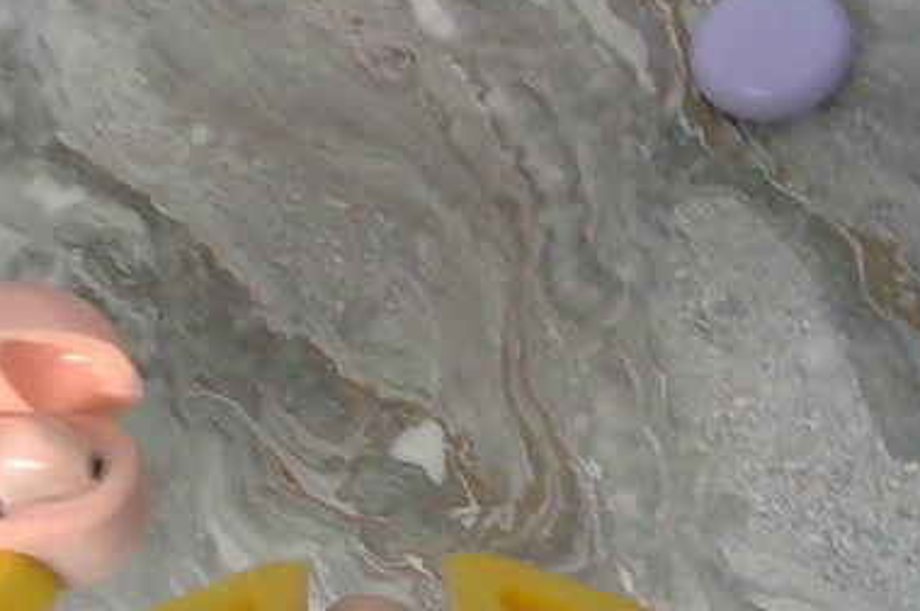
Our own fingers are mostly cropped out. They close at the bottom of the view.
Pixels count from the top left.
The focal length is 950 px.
Q1. Determine the axial distance between the fingertips and the round purple disc at pixel [770, 49]. Measure in mm. Tell me briefly.
A1. I'd say 230 millimetres.

Q2. Tell me whether the round purple disc at pixel [770, 49] is left or right of the end effector. Tell me briefly.
A2. The round purple disc at pixel [770, 49]? right.

